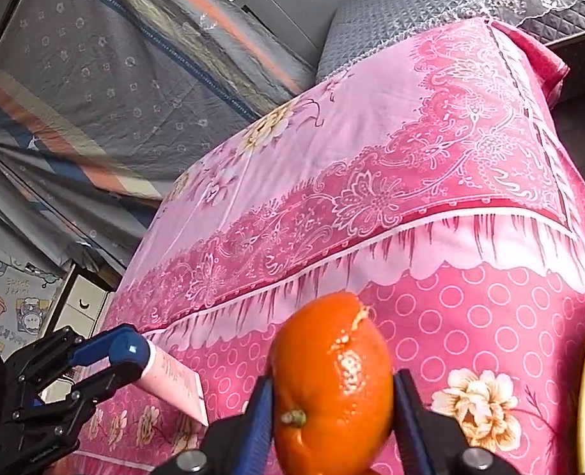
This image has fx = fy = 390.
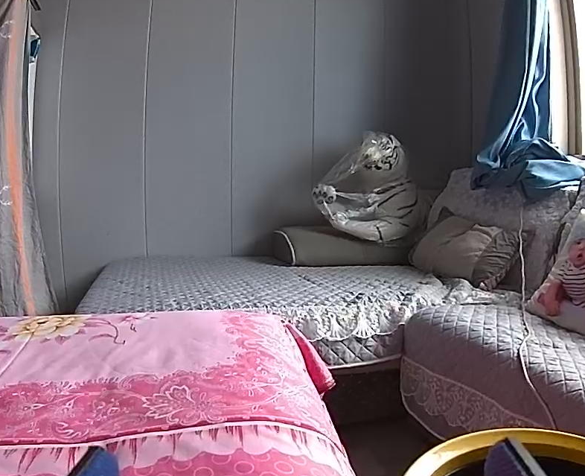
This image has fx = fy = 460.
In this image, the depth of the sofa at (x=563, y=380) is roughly 29.4 in.
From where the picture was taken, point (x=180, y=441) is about 13.2 in away.
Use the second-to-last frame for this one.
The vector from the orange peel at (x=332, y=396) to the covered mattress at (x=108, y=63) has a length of 70.3 in.
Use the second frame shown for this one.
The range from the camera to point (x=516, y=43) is 68.8 in.
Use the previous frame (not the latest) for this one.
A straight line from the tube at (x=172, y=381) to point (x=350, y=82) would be 17.7 in long.
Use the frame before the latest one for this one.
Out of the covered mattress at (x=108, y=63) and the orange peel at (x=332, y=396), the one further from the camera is the covered mattress.
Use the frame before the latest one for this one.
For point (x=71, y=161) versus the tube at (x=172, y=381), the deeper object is point (x=71, y=161).
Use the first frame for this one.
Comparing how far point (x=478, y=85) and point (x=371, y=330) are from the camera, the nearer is point (x=371, y=330).
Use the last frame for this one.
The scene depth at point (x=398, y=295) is 54.8 in.
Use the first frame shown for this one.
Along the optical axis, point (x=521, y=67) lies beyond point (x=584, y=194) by 2.4 in.
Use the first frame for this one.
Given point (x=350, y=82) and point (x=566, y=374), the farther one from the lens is point (x=350, y=82).
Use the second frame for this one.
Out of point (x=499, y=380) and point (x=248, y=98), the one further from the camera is point (x=248, y=98).
